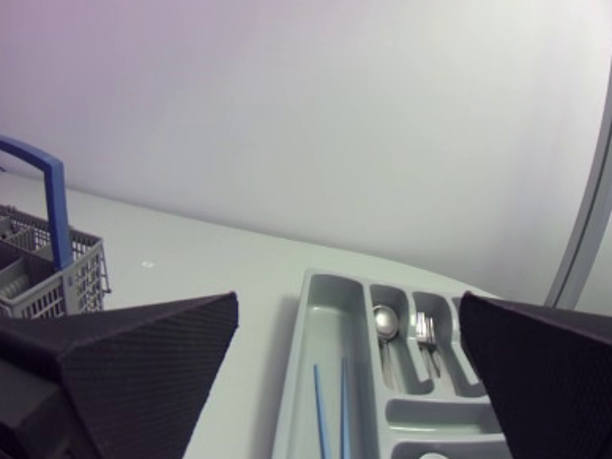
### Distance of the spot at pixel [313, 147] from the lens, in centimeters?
~75.8 cm

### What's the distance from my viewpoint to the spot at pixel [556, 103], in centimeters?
~68.5 cm

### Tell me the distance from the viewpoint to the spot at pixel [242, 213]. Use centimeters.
~81.0 cm

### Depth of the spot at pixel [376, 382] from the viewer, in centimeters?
~31.8 cm

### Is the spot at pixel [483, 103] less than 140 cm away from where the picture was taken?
Yes

